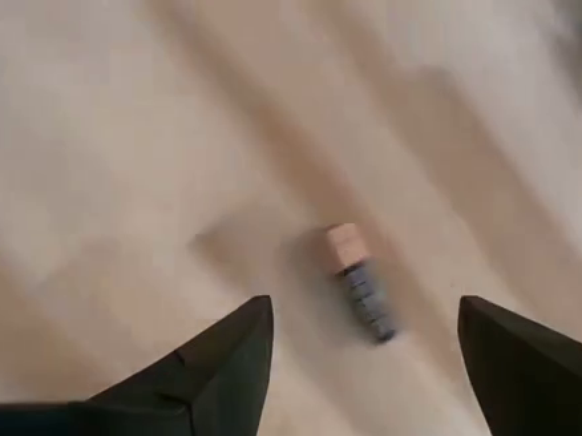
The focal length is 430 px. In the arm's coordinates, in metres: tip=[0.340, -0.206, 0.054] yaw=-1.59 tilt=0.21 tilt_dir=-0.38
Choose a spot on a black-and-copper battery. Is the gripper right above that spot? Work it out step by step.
Black-and-copper battery: at (351, 254)
Going straight down, the gripper lands at: (348, 264)
Offset right in the image ≈ 0.001 m
Offset up in the image ≈ 0.004 m
Image right, in the arm's axes = (cos(yaw), sin(yaw)) = (cos(-1.59), sin(-1.59)) = (-0.019, -1.000)
Image up, in the arm's axes = (-sin(yaw), cos(yaw)) = (1.000, -0.019)
Move = offset right * image right + offset up * image up = 0.001 * (-0.019, -1.000) + 0.004 * (1.000, -0.019) = (0.004, -0.001) m
Target = tip + move = (0.340, -0.206) + (0.004, -0.001) = (0.344, -0.207) m
Distance to move = sqrt(0.004^2 + (-0.001)^2) = 0.004 m
Lined up (within 0.02 m)? 0.004 < 0.02, so yes
